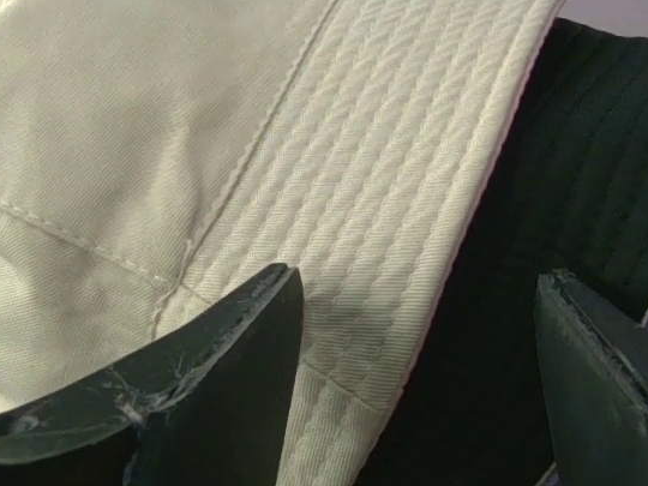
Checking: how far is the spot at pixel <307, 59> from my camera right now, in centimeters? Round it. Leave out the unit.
19
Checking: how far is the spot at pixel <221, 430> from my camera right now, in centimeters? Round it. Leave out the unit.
10
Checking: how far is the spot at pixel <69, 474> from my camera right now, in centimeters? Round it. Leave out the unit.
6
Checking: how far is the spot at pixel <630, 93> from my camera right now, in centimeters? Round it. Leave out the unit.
16
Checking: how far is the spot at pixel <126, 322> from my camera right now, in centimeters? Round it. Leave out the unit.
18
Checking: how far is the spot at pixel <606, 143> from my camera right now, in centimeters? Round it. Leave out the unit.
15
